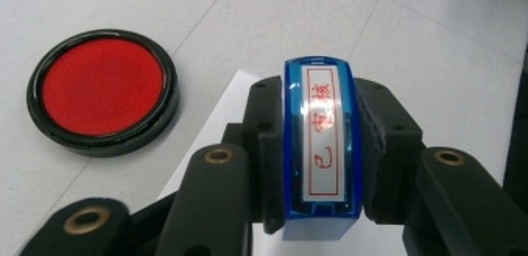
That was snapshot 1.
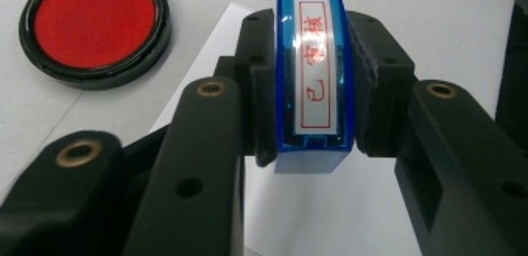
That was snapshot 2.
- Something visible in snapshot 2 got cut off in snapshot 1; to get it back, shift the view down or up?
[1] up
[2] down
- 2
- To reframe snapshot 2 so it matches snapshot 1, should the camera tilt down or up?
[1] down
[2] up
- 2
